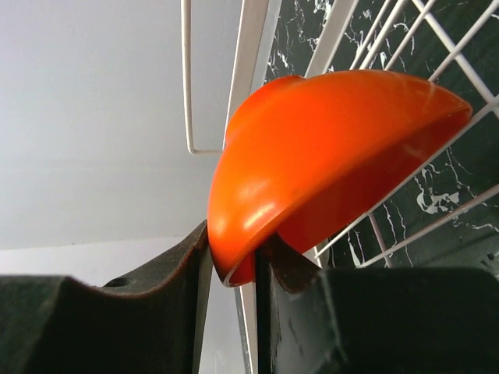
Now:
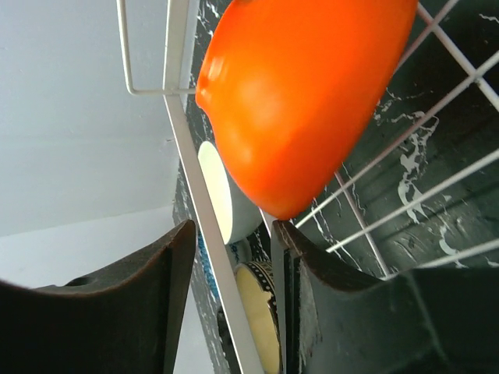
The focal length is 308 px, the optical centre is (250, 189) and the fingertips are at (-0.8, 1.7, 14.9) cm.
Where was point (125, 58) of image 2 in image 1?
[187, 124]
